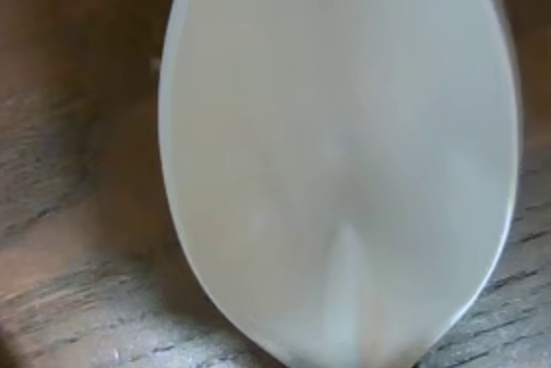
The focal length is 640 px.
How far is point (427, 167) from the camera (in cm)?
7.6
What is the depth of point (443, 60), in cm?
7.1
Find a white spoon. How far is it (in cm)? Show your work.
Position in the image: (342, 173)
Endpoints: (164, 177), (518, 177)
Size in pixels = 518 - 164 = 354 px
Real size ≈ 4.3 cm
Depth = focal length · real size / size in pixels = 640 · 4.3 / 354 = 7.8 cm
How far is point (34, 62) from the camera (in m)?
0.074
